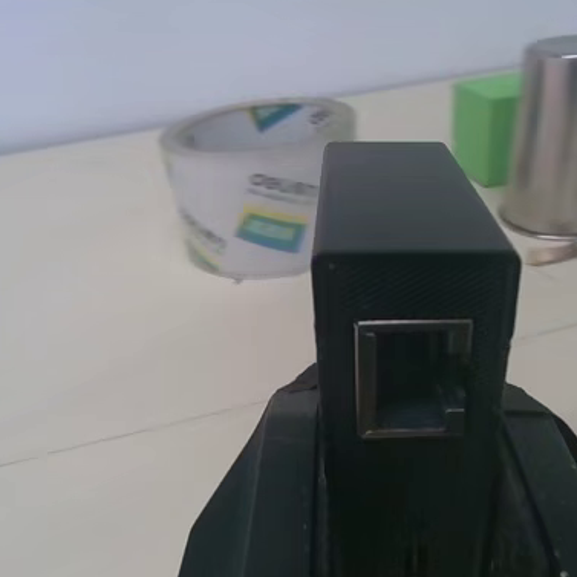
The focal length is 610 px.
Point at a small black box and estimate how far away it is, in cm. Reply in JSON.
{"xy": [414, 265], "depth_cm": 6.2}
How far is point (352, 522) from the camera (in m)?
0.074
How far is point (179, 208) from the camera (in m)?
0.296
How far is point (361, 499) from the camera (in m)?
0.072
